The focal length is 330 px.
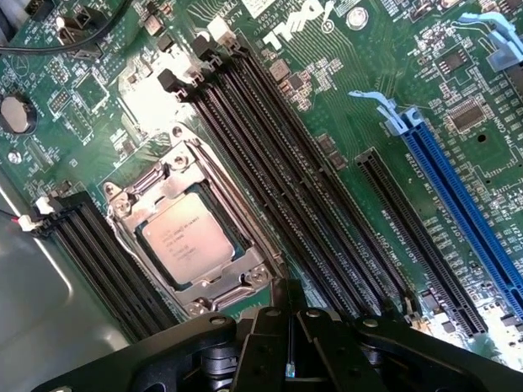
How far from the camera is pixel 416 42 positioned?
0.126 meters

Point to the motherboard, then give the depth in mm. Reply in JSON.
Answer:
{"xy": [353, 137], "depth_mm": 142}

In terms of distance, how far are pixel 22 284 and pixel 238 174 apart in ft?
0.465

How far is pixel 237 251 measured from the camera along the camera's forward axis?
165mm

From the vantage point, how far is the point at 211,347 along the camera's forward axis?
98 millimetres

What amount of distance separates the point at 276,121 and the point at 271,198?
0.035 m

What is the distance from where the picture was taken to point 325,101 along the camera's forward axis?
141mm

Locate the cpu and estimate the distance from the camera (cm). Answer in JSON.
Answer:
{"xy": [188, 239], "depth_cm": 17.0}

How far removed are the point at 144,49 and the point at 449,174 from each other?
0.145 metres

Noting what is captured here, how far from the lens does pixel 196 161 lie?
0.161 metres

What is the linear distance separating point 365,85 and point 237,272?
0.105m

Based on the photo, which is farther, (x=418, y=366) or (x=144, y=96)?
(x=144, y=96)

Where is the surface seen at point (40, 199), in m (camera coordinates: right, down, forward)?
(-0.121, 0.002, 0.179)

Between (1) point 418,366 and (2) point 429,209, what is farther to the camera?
(2) point 429,209

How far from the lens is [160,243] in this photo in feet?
0.577

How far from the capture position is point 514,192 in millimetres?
130

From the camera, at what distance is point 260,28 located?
14.1 cm

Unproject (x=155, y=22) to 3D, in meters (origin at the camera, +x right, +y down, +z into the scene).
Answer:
(-0.049, -0.080, 0.152)

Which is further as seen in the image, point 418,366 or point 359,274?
point 359,274
